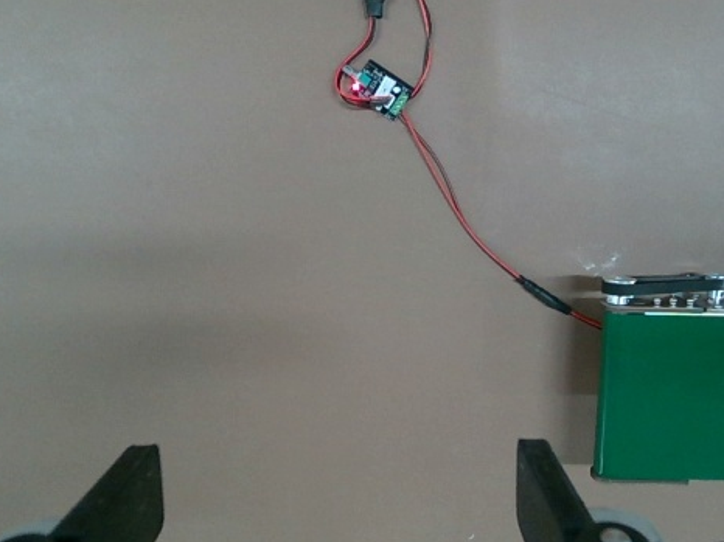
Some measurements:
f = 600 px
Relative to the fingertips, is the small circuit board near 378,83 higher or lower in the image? higher
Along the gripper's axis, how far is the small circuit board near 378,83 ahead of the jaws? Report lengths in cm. 39.3 cm
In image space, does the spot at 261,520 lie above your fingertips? no
